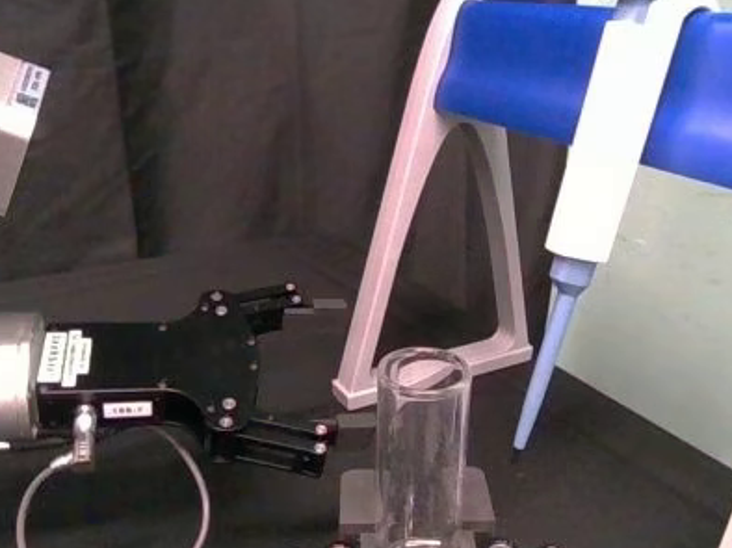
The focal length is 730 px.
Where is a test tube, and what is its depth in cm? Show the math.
Location: (422, 404)
Edge pixels: (377, 493), (461, 495)
Size in the image = √((461 - 377)² + (495 - 493)²) = 84 px
True size ≈ 1.6 cm
Distance = focal length × true size / size in the image = 730 × 1.6 / 84 = 13.9 cm
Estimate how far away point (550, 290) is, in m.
0.930
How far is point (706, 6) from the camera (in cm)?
31.1
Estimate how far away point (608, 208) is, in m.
0.318
